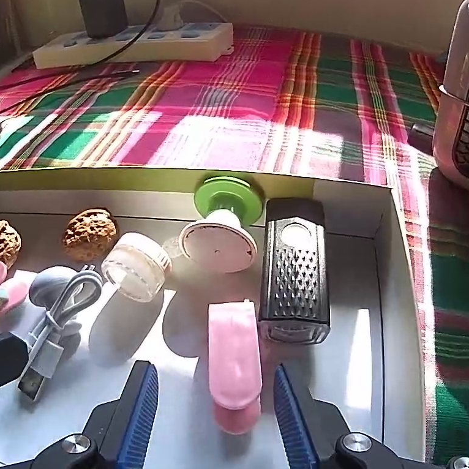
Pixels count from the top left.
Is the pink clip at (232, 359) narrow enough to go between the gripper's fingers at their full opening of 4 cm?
Yes.
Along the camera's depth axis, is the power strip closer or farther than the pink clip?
Farther.
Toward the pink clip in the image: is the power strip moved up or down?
Down.
